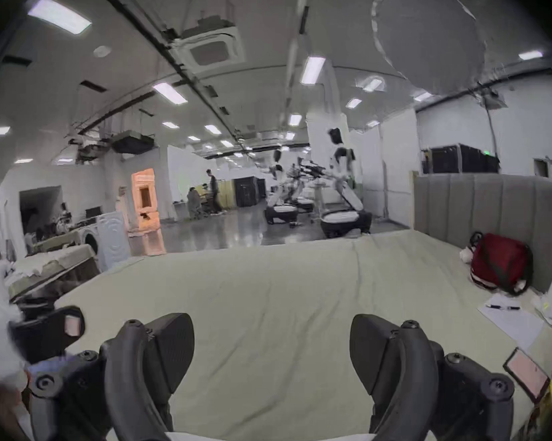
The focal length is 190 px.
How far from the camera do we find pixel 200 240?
353.5 centimetres

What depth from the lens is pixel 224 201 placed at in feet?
25.104

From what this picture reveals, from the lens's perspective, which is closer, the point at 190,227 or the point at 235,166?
the point at 190,227

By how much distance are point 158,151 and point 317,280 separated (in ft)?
25.056

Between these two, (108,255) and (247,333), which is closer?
(247,333)

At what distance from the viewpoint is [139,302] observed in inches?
20.29

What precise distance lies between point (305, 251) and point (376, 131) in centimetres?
321.5

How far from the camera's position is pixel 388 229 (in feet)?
8.472

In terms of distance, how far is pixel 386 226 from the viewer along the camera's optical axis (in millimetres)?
2793

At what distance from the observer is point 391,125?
246.2cm

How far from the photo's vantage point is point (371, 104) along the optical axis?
656.7 centimetres

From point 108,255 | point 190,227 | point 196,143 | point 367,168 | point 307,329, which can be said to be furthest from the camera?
point 196,143

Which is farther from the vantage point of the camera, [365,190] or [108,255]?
[365,190]

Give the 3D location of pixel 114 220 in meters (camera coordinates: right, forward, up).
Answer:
(-2.322, 2.085, 0.043)

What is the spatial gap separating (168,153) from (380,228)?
7.063 m

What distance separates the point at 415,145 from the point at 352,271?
8.048 feet

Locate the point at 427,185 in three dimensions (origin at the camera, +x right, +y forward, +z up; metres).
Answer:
(0.842, 0.834, 0.210)

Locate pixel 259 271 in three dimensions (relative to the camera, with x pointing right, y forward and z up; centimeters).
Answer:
(-6.3, 72.7, -20.3)

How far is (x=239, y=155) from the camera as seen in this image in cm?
776.1

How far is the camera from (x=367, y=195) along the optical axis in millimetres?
3705

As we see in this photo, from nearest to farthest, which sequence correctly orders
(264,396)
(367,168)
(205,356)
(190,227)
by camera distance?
1. (264,396)
2. (205,356)
3. (367,168)
4. (190,227)

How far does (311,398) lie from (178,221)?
721.4 centimetres

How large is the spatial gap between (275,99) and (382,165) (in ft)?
20.005
